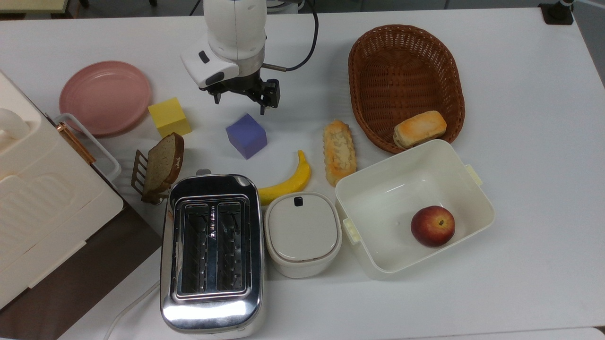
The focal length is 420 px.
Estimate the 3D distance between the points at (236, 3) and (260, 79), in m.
0.230
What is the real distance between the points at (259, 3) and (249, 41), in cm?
6.7
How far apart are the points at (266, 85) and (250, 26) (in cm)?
18.7
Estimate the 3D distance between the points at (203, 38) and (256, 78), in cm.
11.4
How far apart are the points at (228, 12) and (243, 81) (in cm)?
16.8
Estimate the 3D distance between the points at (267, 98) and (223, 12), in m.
0.268
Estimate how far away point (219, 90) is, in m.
0.776
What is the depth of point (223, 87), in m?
0.758
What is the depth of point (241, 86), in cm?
71.3
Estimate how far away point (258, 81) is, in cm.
73.7
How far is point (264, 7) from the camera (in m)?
0.571
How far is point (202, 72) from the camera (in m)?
0.635
